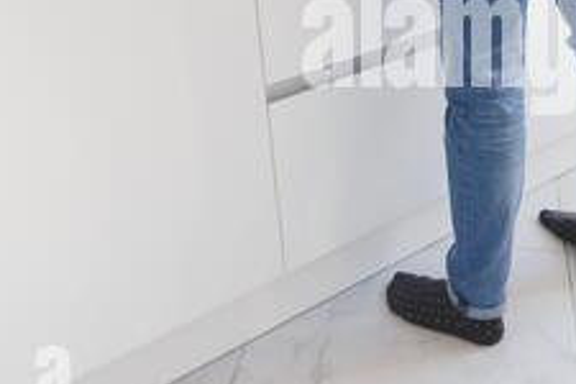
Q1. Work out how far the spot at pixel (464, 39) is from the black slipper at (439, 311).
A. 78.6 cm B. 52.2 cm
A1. B

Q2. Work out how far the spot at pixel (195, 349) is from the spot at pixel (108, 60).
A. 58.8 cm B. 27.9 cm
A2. A

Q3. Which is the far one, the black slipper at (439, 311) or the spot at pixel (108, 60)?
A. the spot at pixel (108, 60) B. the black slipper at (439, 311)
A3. B

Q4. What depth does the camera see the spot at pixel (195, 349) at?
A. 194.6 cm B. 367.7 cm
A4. A

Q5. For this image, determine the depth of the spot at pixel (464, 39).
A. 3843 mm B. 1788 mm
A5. B

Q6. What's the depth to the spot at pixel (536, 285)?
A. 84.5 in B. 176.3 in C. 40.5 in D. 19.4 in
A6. A

